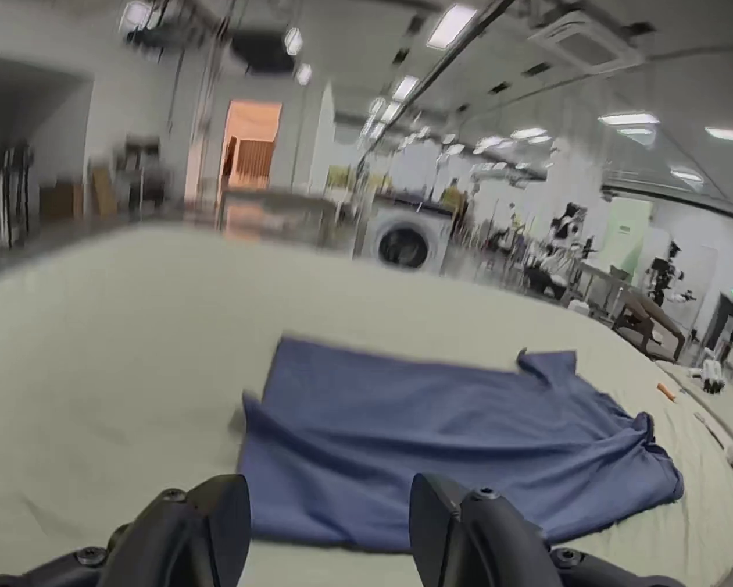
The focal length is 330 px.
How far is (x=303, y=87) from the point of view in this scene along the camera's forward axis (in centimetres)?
609.9

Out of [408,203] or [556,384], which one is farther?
[408,203]

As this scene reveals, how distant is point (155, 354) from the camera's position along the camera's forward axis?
1.196 feet

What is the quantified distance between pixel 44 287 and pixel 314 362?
0.561 meters

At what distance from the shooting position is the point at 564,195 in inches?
250.67

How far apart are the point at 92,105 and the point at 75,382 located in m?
5.763

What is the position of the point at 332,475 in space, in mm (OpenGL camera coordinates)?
(-29, -166, -269)

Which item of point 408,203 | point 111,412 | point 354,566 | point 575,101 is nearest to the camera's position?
point 354,566

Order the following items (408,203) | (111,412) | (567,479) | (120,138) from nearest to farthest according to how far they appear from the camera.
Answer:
(111,412)
(567,479)
(408,203)
(120,138)

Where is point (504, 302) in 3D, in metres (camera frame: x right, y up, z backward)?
(0.482, -0.023, -1.090)

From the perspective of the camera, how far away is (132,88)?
4.117 meters

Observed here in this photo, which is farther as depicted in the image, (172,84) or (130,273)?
(172,84)

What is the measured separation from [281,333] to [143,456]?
1.013ft

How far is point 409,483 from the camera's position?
0.278m

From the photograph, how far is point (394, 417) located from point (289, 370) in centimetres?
14.7

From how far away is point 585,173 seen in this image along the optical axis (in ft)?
20.376

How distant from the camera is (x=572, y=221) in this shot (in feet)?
14.972

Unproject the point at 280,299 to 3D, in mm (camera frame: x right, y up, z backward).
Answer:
(-172, -11, -646)

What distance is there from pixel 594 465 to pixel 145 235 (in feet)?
4.150

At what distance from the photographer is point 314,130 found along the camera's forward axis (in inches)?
253.39

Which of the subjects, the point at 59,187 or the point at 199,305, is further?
the point at 59,187

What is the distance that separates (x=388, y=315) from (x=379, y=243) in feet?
5.320

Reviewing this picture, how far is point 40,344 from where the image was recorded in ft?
0.957
